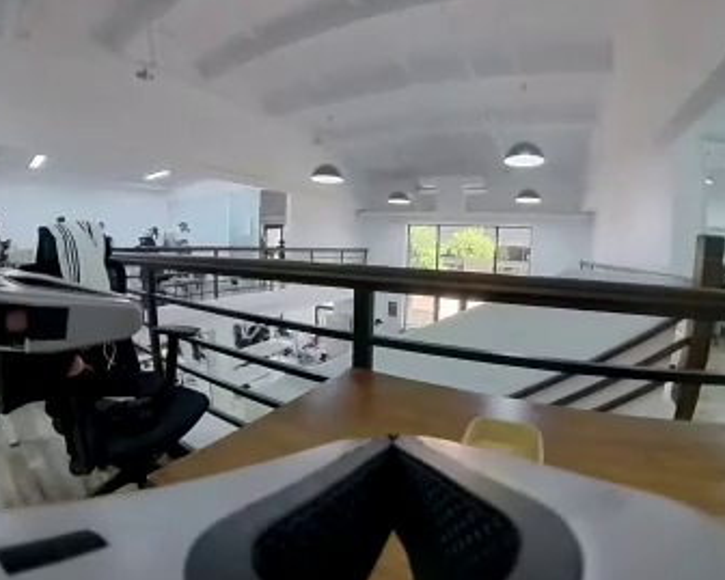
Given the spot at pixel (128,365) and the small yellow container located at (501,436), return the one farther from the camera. The spot at pixel (128,365) is further away.
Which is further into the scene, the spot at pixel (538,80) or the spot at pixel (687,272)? My answer is the spot at pixel (538,80).
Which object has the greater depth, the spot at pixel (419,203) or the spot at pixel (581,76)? The spot at pixel (419,203), by depth.
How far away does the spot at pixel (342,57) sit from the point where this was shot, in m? The depth is 3.80 m.
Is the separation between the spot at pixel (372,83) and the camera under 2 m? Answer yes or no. no
